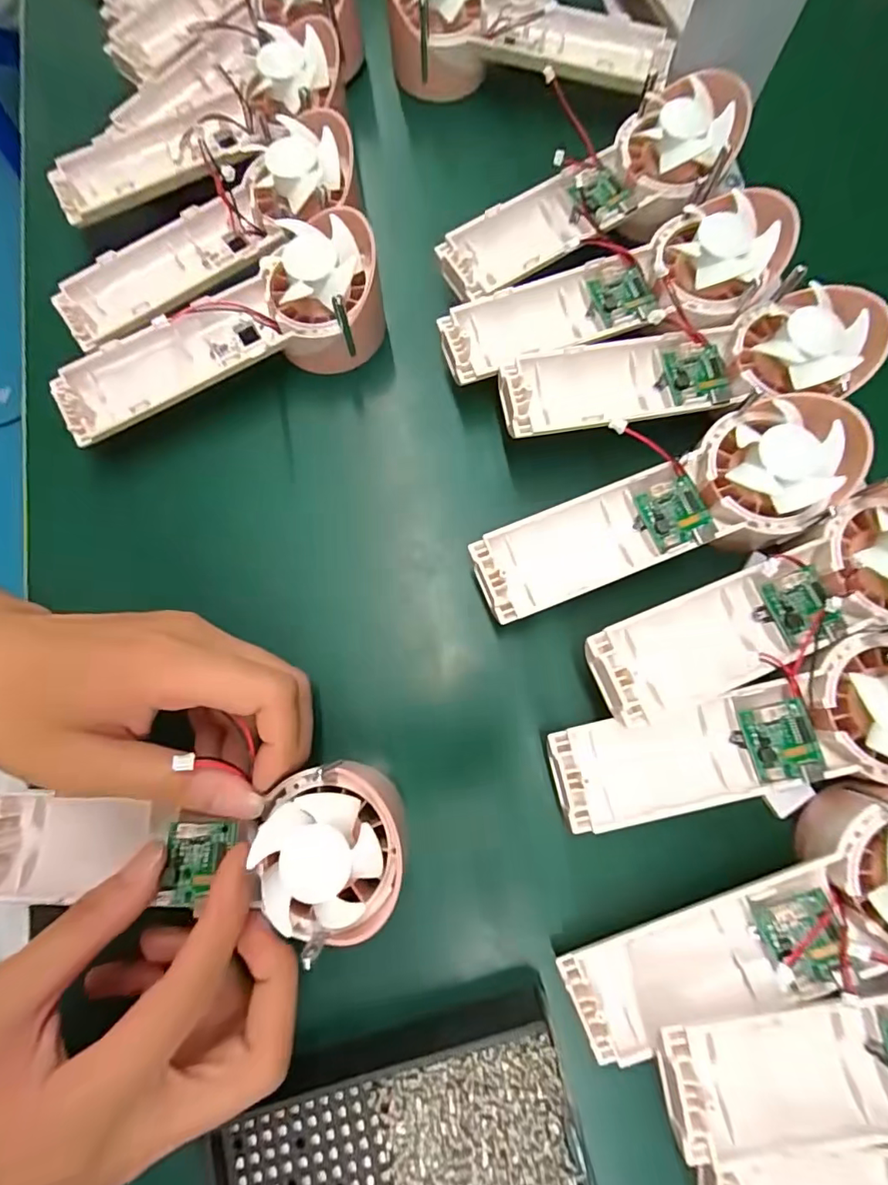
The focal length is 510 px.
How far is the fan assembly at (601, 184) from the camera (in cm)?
27.9
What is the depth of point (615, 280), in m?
0.24
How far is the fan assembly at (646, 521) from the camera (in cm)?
23.6
